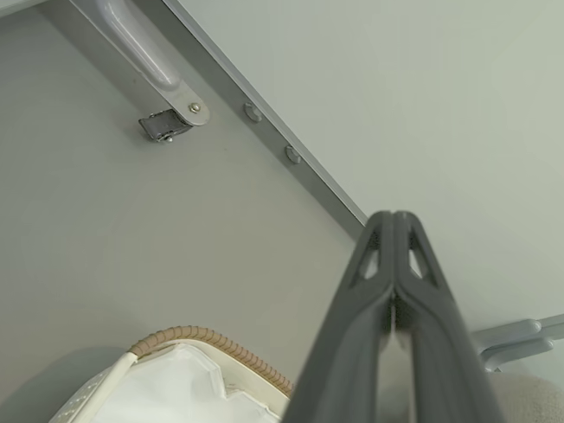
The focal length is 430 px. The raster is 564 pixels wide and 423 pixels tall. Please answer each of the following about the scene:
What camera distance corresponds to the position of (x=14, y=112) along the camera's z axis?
526 mm

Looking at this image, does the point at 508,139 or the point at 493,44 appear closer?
the point at 493,44

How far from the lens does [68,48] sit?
597 millimetres

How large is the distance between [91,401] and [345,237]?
58.0 cm

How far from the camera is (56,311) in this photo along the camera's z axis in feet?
1.588

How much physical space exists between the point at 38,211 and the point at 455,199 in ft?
1.869

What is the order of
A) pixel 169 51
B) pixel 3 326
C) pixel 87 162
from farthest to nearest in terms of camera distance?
1. pixel 169 51
2. pixel 87 162
3. pixel 3 326

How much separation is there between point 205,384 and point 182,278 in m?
0.174

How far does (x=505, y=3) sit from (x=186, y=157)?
0.482 meters

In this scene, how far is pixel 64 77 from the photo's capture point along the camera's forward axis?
0.578m

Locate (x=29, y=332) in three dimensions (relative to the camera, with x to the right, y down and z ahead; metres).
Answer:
(-0.238, 0.117, 0.463)

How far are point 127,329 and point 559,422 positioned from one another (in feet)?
1.811

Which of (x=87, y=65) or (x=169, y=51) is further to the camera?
(x=169, y=51)

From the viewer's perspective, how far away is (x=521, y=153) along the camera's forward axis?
1.867 feet

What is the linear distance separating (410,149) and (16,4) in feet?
1.671

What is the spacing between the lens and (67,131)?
559mm

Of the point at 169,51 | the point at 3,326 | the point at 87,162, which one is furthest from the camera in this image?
the point at 169,51

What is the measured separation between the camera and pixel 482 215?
0.669m

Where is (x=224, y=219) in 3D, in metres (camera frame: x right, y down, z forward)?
(-0.080, 0.010, 0.662)

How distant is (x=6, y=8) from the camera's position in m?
0.468

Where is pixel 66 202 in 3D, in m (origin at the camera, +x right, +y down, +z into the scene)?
(-0.235, -0.011, 0.529)

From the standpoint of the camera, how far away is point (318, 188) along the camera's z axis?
83.2 centimetres

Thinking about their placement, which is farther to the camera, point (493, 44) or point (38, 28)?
point (38, 28)
